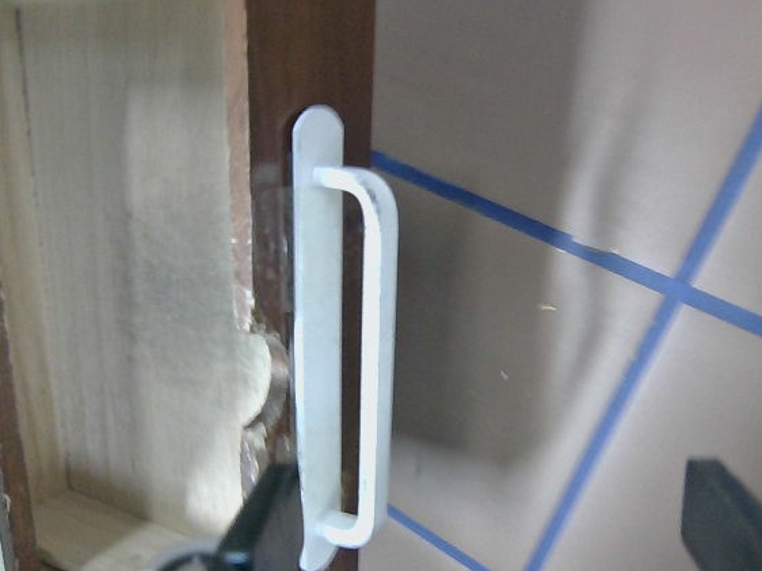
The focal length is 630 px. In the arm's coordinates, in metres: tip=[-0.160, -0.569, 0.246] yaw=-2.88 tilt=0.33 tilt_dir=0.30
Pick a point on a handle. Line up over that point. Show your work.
Handle: pixel (319, 376)
Spot straight below the gripper: (599, 303)
Offset right in the picture ~ -0.078 m
Offset up in the picture ~ 0.003 m
Picture right, in the arm's axes = (cos(yaw), sin(yaw)) = (cos(-2.88), sin(-2.88)) = (-0.966, -0.259)
Picture up, in the arm's axes = (-sin(yaw), cos(yaw)) = (0.259, -0.966)
Move = offset right * picture right + offset up * picture up = -0.078 * (-0.966, -0.259) + 0.003 * (0.259, -0.966) = (0.076, 0.017) m
Target = tip + move = (-0.160, -0.569) + (0.076, 0.017) = (-0.084, -0.552) m
Length of the move = sqrt(0.076**2 + 0.017**2) = 0.078 m
Lined up already (within 0.02 m)? 0.078 >= 0.02, so no
